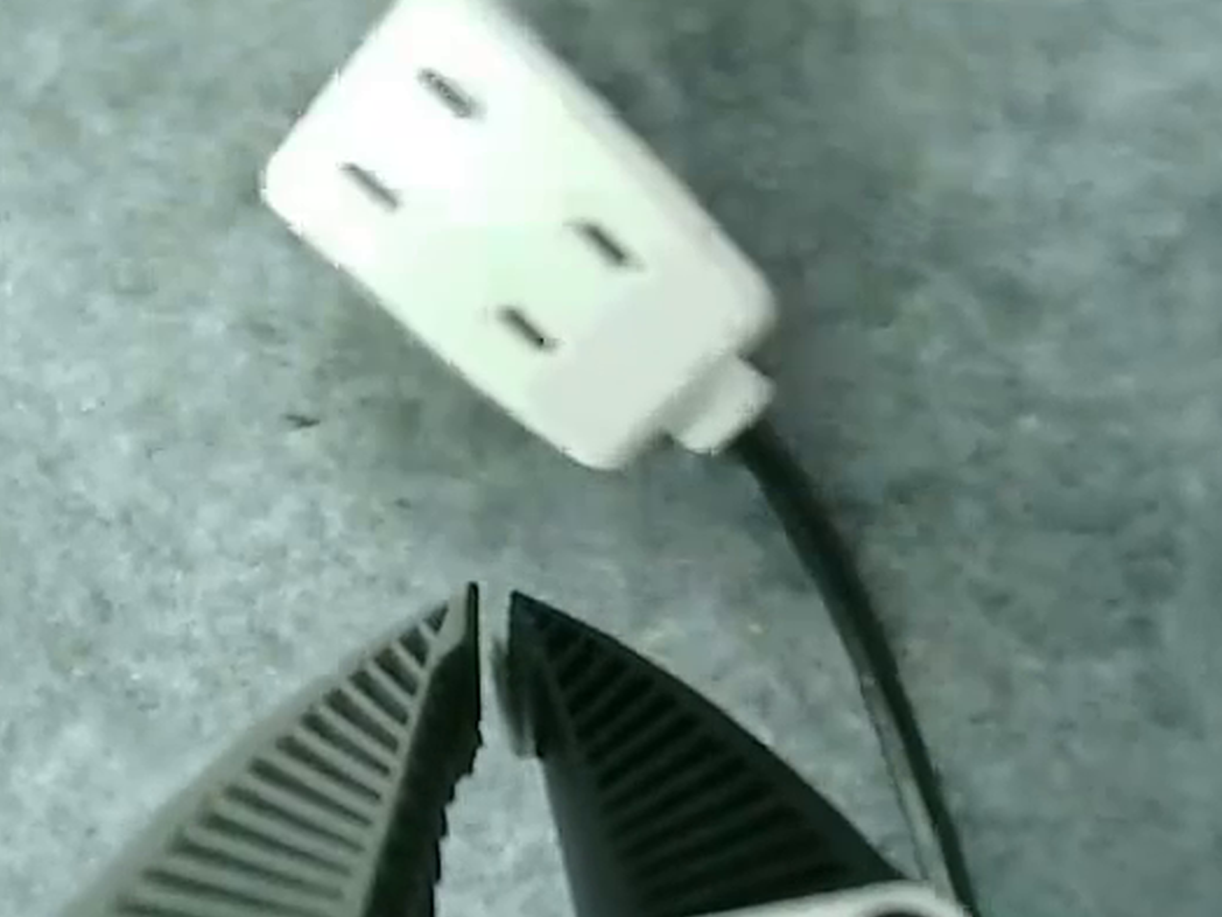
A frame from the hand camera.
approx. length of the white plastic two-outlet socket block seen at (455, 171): 58 mm.
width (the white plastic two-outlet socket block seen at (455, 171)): 31 mm.
